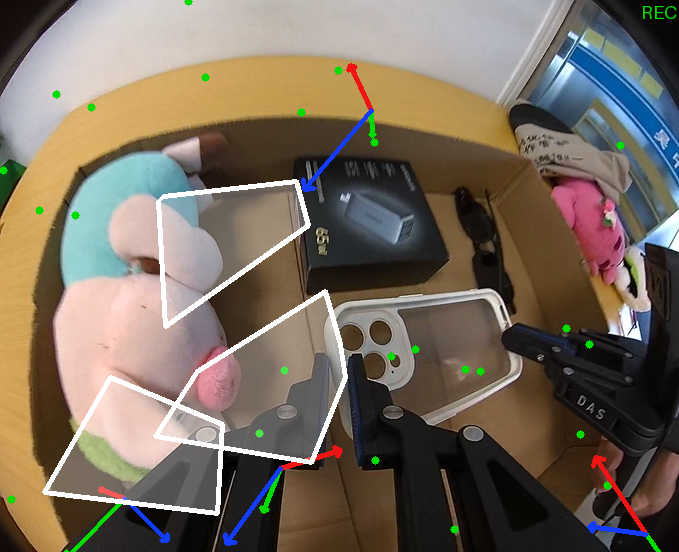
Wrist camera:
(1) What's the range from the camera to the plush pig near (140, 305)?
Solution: around 7.9 centimeters
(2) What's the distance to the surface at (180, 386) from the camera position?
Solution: around 8.5 centimeters
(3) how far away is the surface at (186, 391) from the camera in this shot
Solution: around 8.8 centimeters
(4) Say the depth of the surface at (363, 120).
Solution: around 16.2 centimeters
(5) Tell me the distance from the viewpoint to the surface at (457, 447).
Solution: around 6.3 centimeters
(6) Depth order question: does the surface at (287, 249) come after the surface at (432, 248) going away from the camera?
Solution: yes
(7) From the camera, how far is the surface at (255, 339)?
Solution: around 16.8 centimeters
